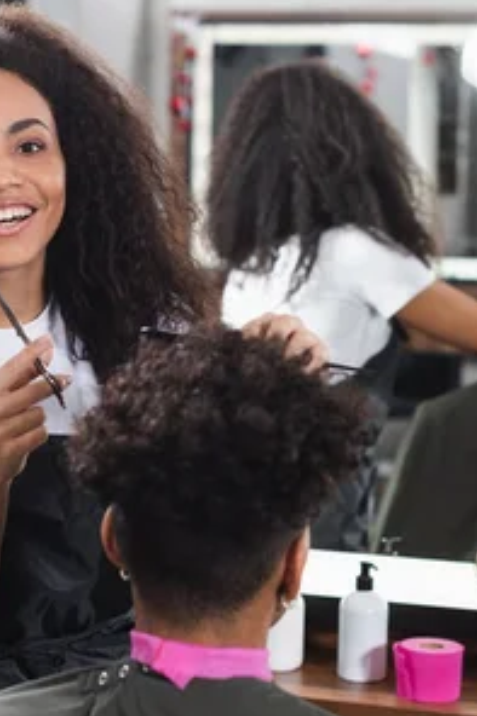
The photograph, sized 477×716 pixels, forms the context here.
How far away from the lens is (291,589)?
4.33ft

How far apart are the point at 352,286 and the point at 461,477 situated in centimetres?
31

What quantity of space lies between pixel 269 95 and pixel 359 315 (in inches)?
13.2

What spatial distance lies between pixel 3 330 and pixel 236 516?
618 mm

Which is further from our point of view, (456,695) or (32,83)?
(456,695)

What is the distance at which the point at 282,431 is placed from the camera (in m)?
1.26

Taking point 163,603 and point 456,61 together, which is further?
point 456,61

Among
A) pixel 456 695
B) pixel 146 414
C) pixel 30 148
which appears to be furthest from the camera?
pixel 456 695

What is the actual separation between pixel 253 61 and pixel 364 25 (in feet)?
0.55

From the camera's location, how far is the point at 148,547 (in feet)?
4.19

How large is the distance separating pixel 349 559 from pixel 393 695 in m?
0.26

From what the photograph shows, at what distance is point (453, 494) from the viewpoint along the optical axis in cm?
234

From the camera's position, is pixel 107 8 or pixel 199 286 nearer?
pixel 199 286

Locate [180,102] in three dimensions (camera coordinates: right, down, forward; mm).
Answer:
(-83, -365, 2323)

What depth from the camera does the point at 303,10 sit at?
226 centimetres

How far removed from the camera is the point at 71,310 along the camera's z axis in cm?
181

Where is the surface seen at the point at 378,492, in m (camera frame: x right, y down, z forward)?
(0.20, 0.19, 2.34)

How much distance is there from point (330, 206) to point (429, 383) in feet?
0.94

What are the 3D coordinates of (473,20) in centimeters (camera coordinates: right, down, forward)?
(32, -45, 220)

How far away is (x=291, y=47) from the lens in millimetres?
2275

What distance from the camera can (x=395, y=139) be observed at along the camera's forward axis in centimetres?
226

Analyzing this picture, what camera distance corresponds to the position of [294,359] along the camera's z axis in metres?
1.31

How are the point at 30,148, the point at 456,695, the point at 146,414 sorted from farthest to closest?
the point at 456,695 → the point at 30,148 → the point at 146,414
